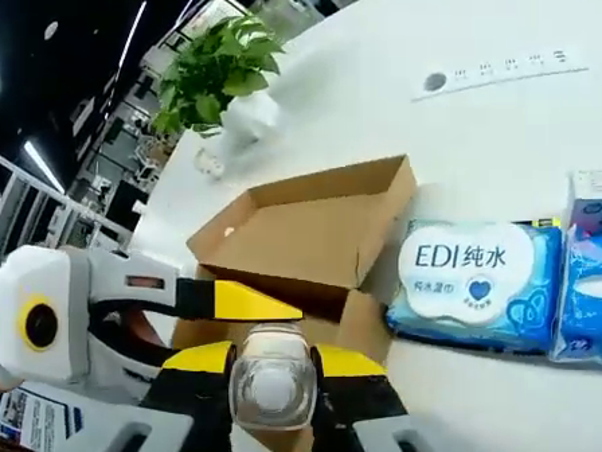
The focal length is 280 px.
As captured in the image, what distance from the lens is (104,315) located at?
13.9cm

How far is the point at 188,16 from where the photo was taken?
4540mm

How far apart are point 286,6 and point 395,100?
4.97m

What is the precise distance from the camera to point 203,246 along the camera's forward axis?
1.390 feet

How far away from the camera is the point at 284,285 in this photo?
308mm

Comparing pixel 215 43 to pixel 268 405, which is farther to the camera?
pixel 215 43

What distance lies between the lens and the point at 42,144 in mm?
2962

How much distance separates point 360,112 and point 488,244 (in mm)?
353

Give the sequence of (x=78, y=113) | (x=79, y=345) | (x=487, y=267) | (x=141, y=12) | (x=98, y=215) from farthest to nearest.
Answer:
(x=78, y=113) > (x=141, y=12) > (x=98, y=215) > (x=487, y=267) > (x=79, y=345)

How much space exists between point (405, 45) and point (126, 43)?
5.66m

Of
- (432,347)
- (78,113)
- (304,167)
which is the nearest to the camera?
(432,347)

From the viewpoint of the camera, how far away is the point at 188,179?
1.02 metres

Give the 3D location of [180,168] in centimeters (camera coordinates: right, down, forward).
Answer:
(-56.2, -26.7, 122.4)

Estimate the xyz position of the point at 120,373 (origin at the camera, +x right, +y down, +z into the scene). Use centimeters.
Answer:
(-10.2, 8.8, 12.4)

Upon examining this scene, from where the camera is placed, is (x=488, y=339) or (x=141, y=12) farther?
(x=141, y=12)

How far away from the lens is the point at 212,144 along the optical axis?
99.2 centimetres

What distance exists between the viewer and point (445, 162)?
0.30m

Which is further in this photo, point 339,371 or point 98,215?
point 98,215

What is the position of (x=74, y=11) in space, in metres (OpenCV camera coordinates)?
(-2.581, -2.516, 1.750)

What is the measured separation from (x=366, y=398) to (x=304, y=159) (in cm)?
47.3

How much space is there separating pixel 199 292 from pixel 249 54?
0.56 metres

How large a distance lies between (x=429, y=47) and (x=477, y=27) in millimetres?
105

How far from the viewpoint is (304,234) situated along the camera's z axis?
0.35 m
